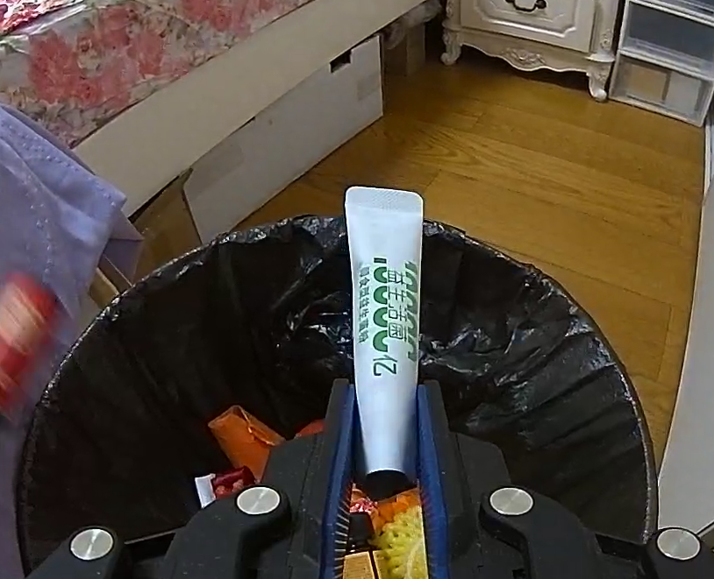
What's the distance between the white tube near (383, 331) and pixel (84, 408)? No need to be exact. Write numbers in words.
eighteen centimetres
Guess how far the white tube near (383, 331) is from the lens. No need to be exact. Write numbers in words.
thirteen centimetres
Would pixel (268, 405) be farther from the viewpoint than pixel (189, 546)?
yep
